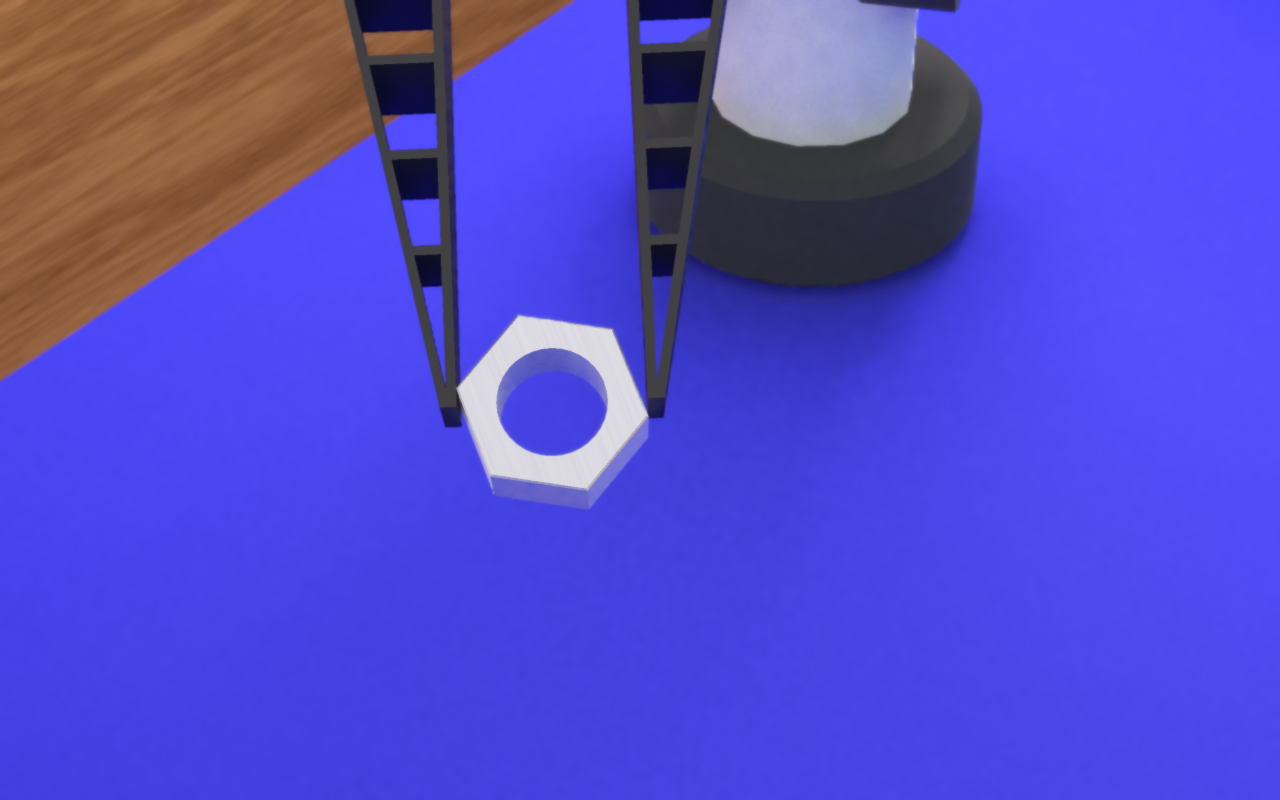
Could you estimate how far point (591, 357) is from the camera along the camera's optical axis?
16.05 inches

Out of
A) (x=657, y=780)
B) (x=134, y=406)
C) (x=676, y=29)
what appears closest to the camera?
(x=657, y=780)

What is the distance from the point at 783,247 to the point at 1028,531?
0.111m

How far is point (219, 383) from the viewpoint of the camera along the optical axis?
26.99 inches

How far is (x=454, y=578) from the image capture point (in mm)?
629

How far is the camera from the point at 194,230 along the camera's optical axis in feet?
3.971

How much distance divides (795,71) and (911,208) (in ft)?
0.158

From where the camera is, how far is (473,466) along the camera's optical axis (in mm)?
660

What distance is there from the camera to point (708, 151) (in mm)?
706

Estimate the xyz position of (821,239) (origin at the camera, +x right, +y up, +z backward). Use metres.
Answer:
(0.048, 0.042, -0.703)

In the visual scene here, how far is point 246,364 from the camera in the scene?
2.269ft

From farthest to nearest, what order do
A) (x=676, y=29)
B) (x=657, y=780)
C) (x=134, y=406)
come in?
(x=676, y=29) → (x=134, y=406) → (x=657, y=780)

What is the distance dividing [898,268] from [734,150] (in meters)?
0.055

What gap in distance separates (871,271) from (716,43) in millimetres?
302

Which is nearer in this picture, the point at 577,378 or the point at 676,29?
the point at 577,378

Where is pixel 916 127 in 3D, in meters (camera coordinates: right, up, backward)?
(0.074, 0.073, -0.715)

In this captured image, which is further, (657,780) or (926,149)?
(926,149)

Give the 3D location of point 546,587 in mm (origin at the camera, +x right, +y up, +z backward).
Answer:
(-22, -44, -626)

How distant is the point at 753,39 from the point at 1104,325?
119mm

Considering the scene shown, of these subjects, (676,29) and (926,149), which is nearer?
(926,149)

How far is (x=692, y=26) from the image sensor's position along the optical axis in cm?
82.2

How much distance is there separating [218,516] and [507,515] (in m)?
0.070

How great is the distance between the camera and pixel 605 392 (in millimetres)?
411
